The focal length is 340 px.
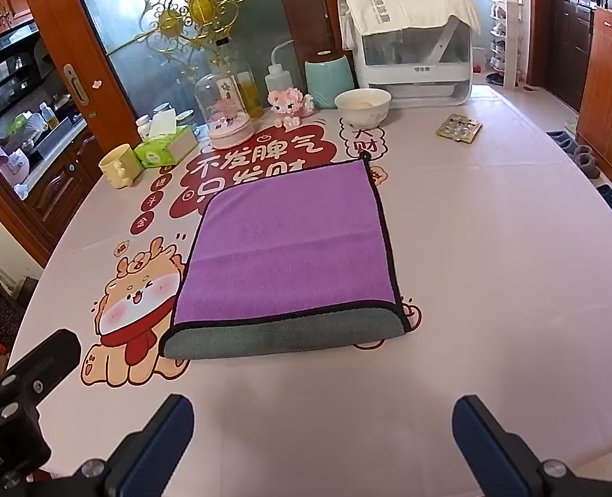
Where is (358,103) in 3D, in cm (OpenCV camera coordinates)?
(10.7, -31.7, 66.8)

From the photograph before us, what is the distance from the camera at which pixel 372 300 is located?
0.35 metres

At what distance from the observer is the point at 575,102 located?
203.1cm

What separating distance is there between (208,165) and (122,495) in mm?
705

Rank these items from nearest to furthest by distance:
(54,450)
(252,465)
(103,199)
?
(252,465) → (54,450) → (103,199)

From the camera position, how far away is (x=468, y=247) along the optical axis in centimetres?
40.2

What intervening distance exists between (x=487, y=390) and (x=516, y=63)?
328.7 centimetres

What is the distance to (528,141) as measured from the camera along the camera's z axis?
1.808ft

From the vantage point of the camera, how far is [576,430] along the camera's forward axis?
0.22 m

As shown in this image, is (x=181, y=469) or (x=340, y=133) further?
(x=340, y=133)

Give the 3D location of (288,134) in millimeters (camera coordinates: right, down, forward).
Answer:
(-40, -253, 710)

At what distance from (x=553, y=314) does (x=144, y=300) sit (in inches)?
22.14

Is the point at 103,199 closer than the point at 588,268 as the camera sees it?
No

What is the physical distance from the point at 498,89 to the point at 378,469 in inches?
126.86

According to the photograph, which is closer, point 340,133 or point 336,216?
point 336,216

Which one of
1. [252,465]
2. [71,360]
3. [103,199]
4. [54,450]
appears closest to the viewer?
[71,360]

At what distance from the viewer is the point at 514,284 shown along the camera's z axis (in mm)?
350

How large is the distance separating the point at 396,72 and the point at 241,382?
0.65m

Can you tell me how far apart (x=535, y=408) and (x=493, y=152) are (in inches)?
18.21

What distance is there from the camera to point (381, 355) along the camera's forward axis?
0.33 m

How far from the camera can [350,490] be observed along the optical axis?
24.5 centimetres

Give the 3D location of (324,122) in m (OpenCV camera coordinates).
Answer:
(0.039, -0.288, 0.721)

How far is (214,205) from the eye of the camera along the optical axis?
574 mm
